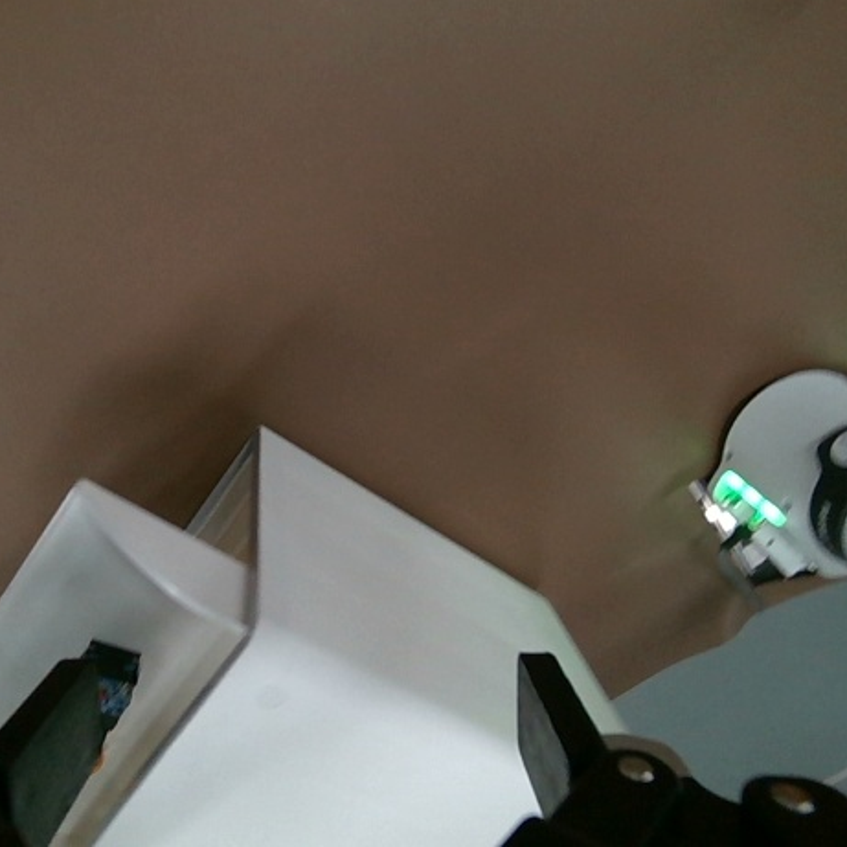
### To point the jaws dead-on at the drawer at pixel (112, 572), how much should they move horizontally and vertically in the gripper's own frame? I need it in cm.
left 12 / down 5

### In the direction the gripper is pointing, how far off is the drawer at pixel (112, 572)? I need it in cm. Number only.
22

